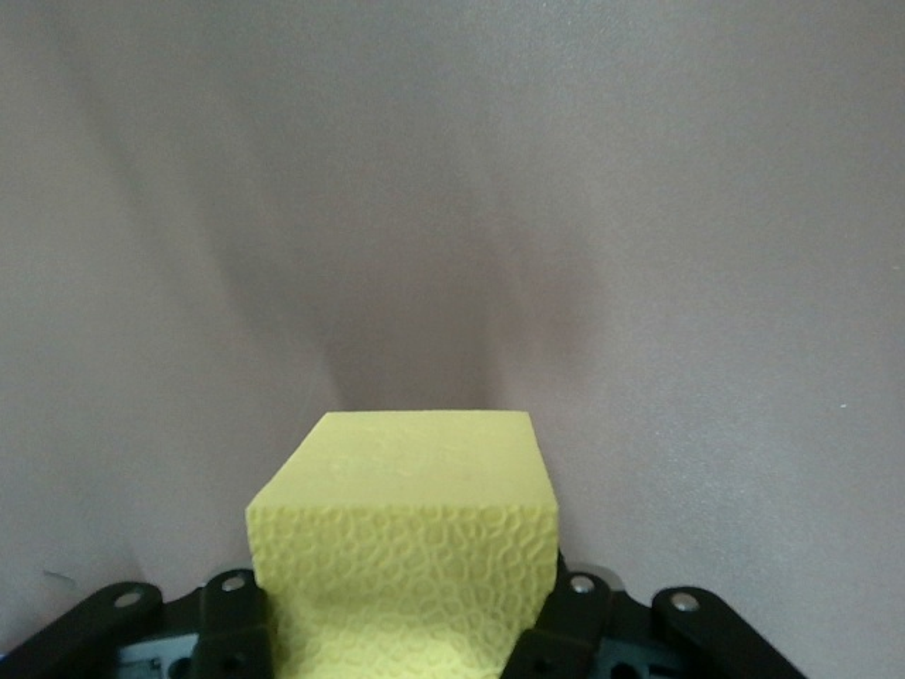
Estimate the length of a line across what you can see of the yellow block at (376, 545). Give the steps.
Actual size ≈ 6.0 cm
Edges: (250, 545), (556, 545)
Size in pixels = 556 - 250 = 306 px
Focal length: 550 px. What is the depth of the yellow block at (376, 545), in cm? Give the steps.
Distance = focal length · actual size / size in pixels = 550 · 6.0 / 306 = 10.8 cm
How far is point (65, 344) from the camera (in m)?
0.254
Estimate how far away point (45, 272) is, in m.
0.248
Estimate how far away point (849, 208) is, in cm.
17.8
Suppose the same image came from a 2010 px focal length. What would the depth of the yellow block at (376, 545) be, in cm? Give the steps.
Distance = focal length · actual size / size in pixels = 2010 · 6.0 / 306 = 39.4 cm
